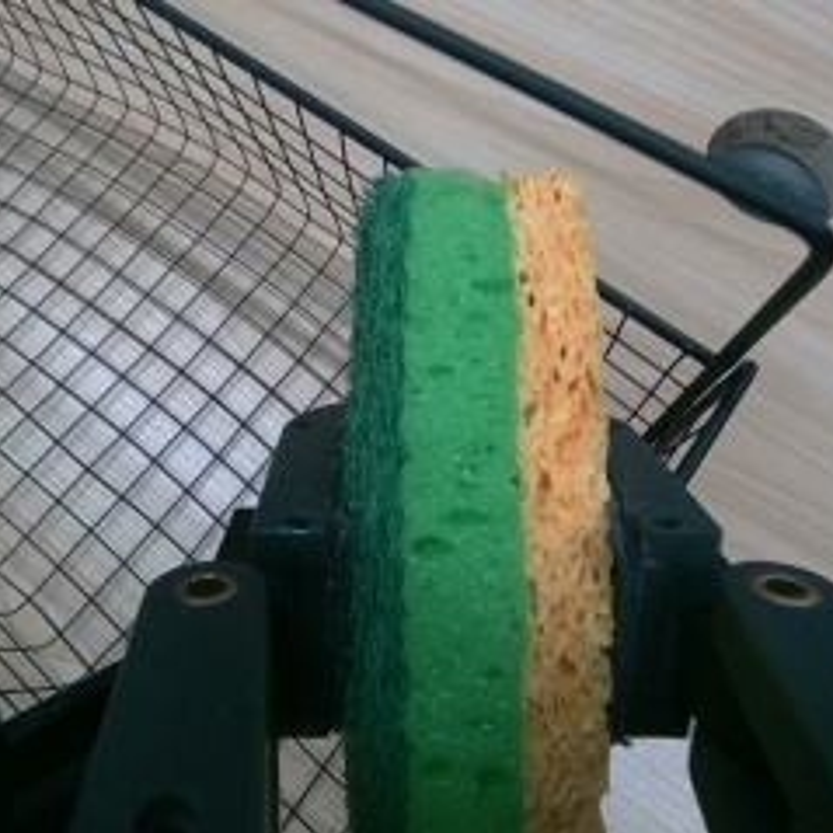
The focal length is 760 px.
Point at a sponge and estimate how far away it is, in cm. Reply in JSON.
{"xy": [475, 423], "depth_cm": 7.6}
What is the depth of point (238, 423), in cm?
22.0
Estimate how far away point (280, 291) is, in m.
0.234
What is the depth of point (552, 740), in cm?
7.2
